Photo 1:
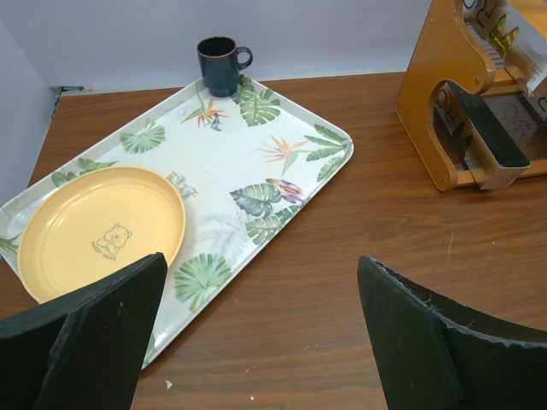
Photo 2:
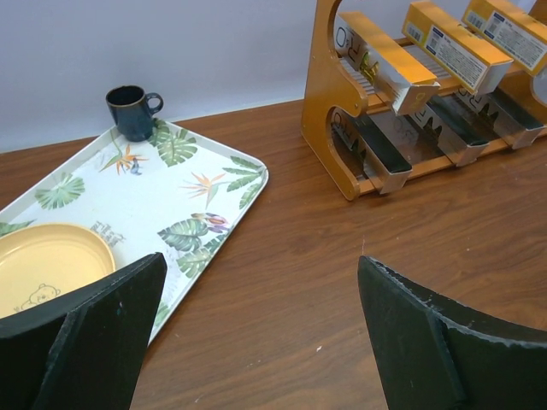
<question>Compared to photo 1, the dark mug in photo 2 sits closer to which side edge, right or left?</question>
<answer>left</answer>
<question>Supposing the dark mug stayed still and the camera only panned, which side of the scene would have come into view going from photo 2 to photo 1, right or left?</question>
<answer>left</answer>
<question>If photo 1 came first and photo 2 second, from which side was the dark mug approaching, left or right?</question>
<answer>right</answer>
